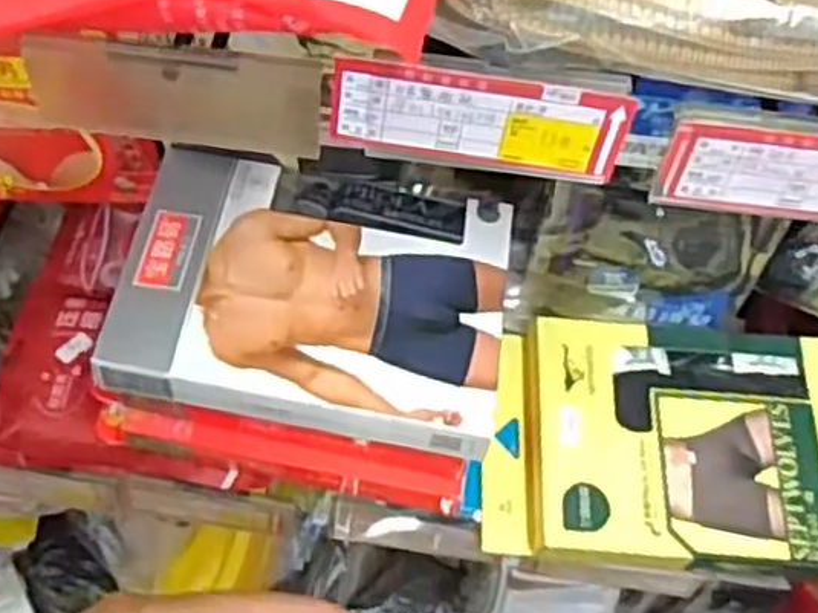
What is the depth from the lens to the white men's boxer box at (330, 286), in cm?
52.8
